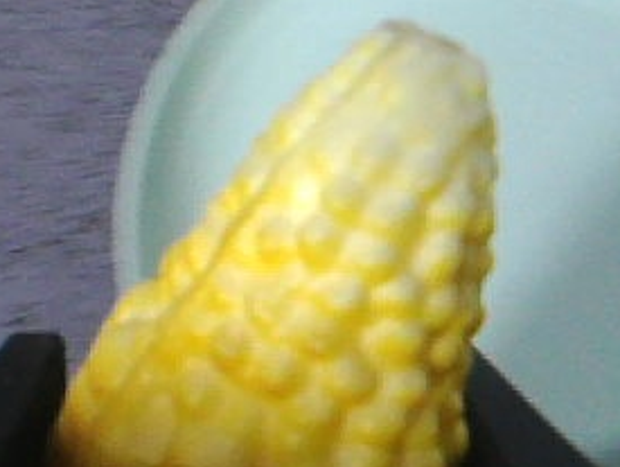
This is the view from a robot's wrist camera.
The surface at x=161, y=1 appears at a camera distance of 0.33 m.
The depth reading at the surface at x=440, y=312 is 0.09 m.
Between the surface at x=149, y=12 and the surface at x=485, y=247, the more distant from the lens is the surface at x=149, y=12.
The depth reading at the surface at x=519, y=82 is 0.31 m.
